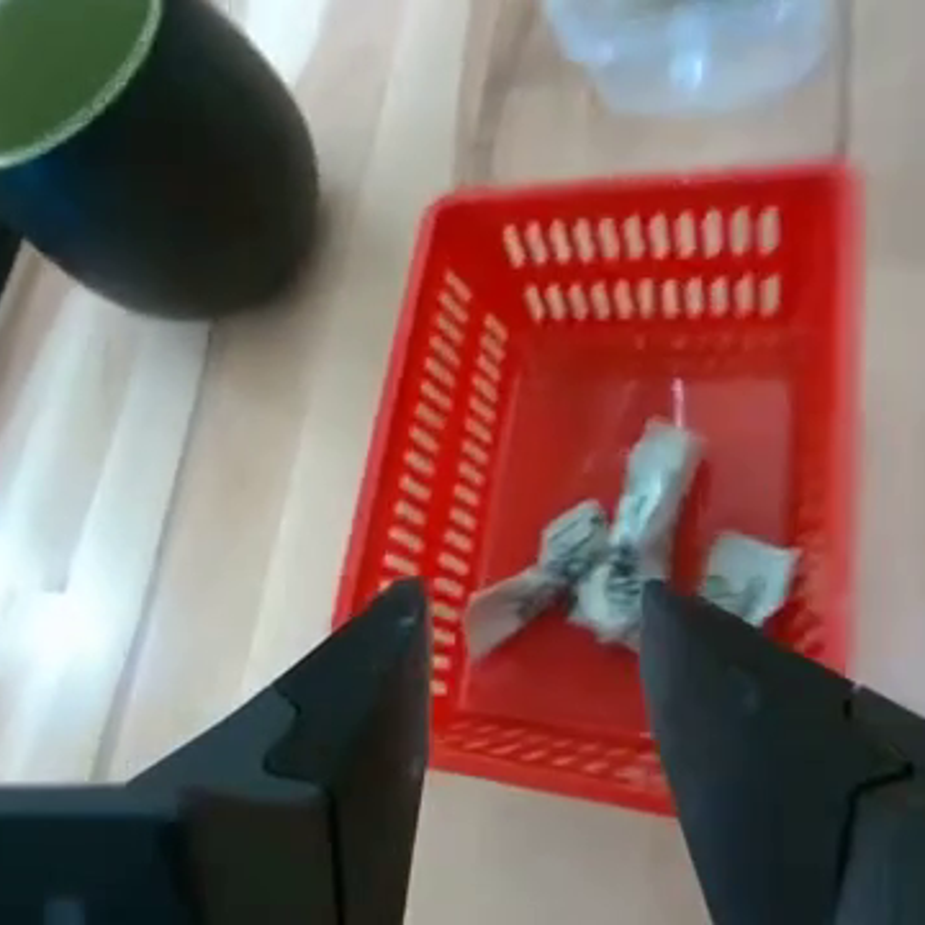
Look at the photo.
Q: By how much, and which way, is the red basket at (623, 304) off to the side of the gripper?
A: For the red basket at (623, 304): 1.5 inches right.
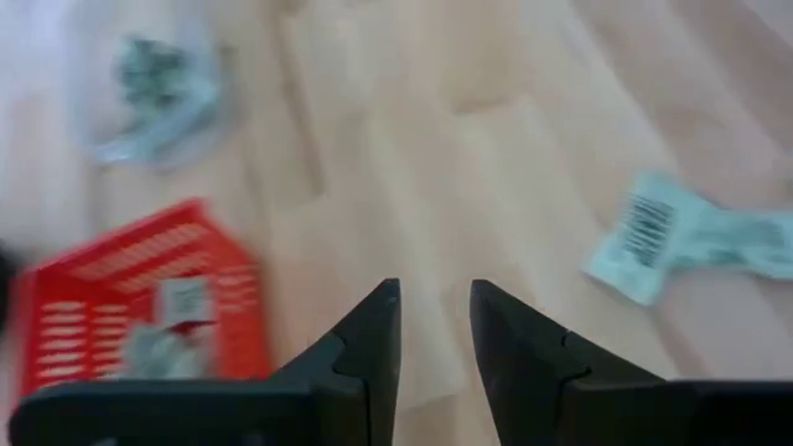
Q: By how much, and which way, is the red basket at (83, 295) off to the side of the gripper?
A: For the red basket at (83, 295): 7.4 inches left.
